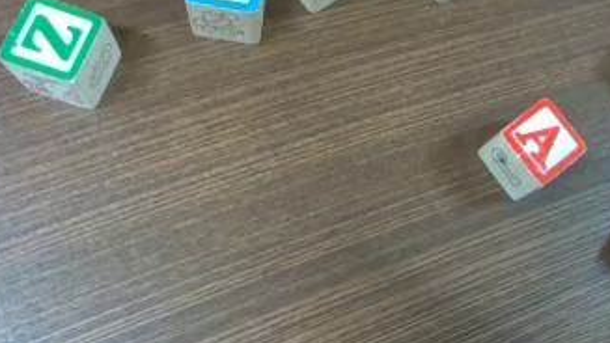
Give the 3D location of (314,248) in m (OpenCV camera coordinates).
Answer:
(0.005, 0.033, 0.258)

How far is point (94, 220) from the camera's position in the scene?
0.256 m

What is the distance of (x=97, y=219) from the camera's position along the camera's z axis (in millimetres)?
257

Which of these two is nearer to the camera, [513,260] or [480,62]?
[513,260]

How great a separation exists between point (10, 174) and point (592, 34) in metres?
0.274

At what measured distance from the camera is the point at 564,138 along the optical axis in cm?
24.4

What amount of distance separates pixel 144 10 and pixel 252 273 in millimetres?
126

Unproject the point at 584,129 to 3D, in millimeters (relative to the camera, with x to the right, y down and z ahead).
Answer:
(136, -20, 278)

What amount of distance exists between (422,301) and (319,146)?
8.0 centimetres

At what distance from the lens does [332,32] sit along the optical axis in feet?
0.929

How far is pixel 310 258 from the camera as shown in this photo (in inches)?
10.10

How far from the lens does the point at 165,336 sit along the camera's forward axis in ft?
0.808

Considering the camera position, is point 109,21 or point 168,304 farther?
point 109,21

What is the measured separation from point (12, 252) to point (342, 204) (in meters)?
0.130

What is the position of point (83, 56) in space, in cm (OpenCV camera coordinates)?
(-8.2, -4.3, 24.2)

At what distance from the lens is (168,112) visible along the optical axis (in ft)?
0.883

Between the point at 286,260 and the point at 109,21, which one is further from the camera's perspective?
the point at 109,21

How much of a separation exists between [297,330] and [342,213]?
0.171 ft

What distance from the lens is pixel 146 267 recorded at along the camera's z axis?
253 millimetres

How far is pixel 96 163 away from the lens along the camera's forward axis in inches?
10.32

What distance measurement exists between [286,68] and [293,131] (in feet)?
0.099
